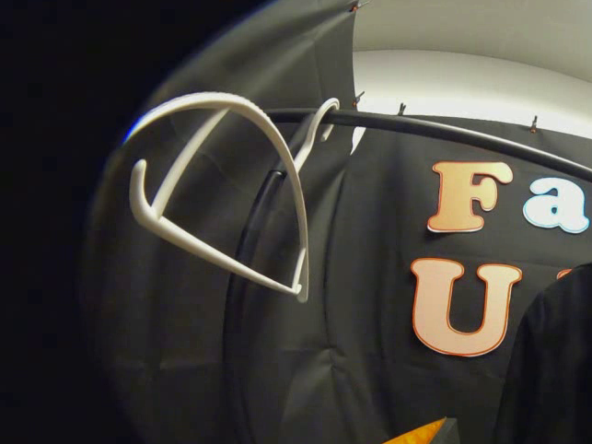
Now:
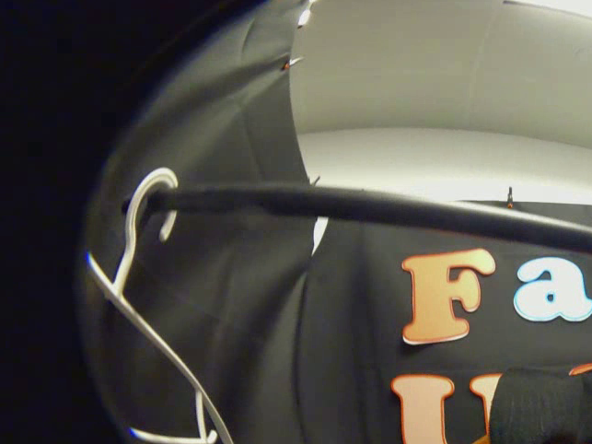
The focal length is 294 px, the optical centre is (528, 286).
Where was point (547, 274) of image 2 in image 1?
[554, 191]
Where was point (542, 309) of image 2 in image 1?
[546, 218]
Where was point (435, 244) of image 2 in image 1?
[463, 154]
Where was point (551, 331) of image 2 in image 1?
[550, 236]
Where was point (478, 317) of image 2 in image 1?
[492, 216]
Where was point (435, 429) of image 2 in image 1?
[443, 307]
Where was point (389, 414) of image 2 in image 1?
[404, 292]
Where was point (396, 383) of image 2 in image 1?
[415, 264]
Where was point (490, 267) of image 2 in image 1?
[508, 178]
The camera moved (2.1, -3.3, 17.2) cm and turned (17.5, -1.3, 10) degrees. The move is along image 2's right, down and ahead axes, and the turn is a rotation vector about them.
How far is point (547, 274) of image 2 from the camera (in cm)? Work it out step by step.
Same point in image 1: (554, 191)
Lens distortion: too large to triangulate
Estimated depth ≈ 85.7 cm
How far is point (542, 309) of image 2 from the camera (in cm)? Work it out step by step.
Same point in image 1: (546, 218)
Lens distortion: too large to triangulate
Estimated depth ≈ 79.3 cm
